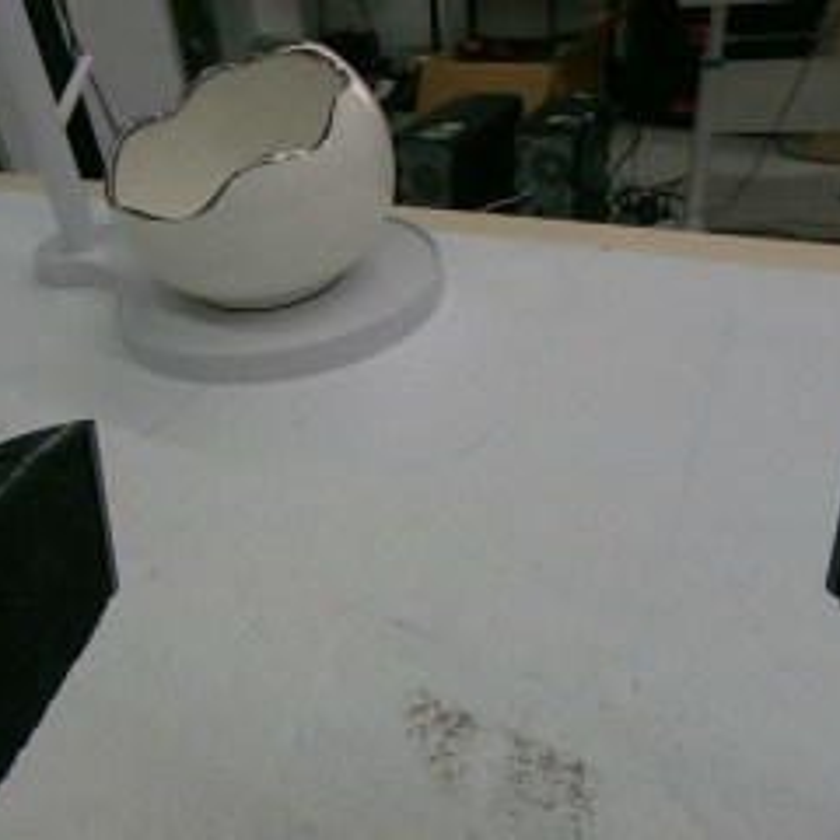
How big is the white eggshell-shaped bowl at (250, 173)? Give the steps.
Real size ≈ 12.3 cm
Opposite edges: (144, 264), (376, 101)
Apparent size = √((376 − 144)² + (264 − 101)²) = 284 px
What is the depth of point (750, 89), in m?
1.76
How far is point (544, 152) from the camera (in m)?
1.75
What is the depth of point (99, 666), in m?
0.22
